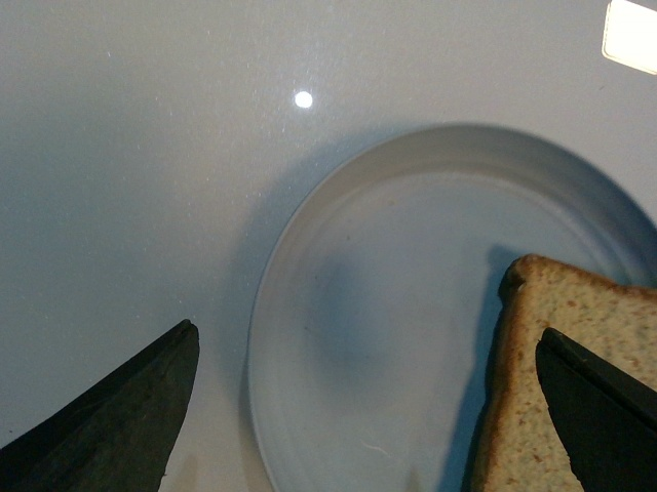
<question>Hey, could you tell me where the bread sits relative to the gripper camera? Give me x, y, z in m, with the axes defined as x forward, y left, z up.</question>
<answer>0.170, -0.103, -0.023</answer>
